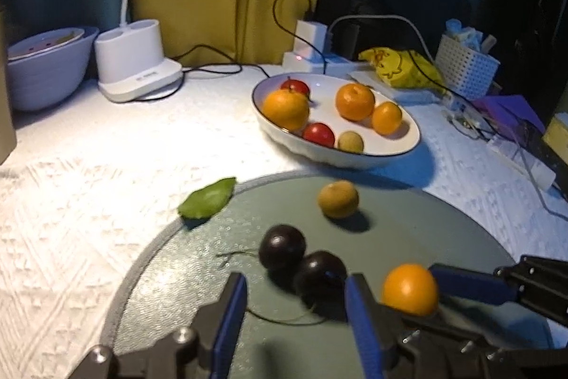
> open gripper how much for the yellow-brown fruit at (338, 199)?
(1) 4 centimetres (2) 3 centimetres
2
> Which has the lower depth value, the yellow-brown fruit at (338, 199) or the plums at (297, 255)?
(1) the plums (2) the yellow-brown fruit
1
